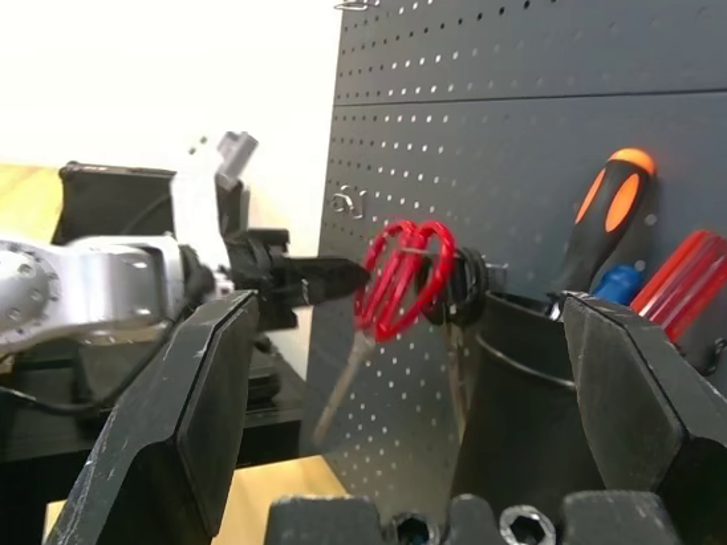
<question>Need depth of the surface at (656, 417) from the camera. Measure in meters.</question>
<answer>0.083 m</answer>
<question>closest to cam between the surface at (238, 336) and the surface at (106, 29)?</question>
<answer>the surface at (238, 336)</answer>
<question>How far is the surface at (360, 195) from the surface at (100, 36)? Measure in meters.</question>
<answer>1.043 m</answer>
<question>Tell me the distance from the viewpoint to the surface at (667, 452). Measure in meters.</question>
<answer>0.079 m</answer>
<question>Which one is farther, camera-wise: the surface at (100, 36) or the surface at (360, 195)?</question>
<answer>the surface at (100, 36)</answer>
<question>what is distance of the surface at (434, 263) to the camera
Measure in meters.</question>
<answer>0.344 m</answer>
